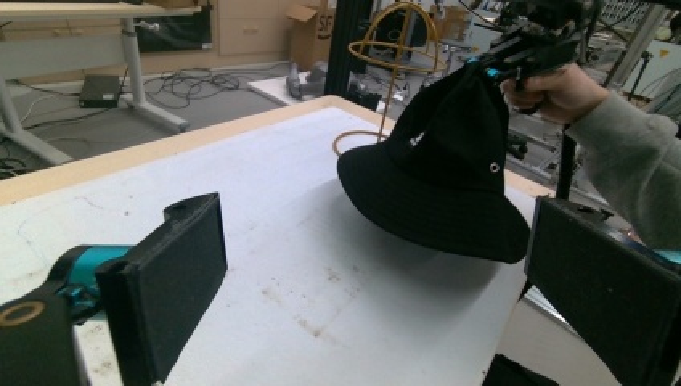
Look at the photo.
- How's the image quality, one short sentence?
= It's evenly lit and clear enough to make things out, though a bit soft and grainy.
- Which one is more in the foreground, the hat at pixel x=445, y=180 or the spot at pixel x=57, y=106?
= hat at pixel x=445, y=180
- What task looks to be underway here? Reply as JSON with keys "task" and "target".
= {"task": "handling a bucket hat with a gripper, probably to hang it or take it off a stand", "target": "wire stand"}
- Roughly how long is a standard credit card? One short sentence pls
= A standard credit card is about 8.6 cm long.
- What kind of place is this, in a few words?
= a cluttered lab or workshop
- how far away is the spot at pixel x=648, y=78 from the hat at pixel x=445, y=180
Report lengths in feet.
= 10.2
